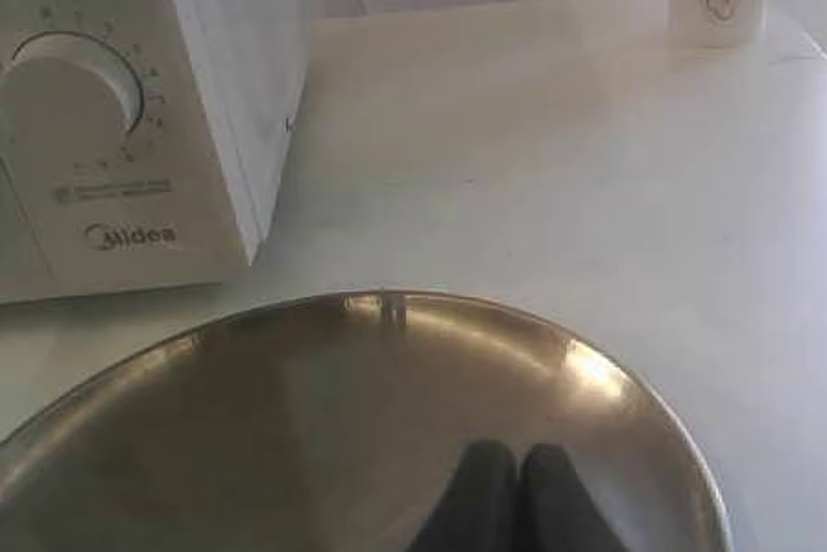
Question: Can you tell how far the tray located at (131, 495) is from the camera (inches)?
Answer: It's 12.2 inches away.

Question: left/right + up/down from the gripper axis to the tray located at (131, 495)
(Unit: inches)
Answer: Move 5.0 inches left and 4.2 inches down.

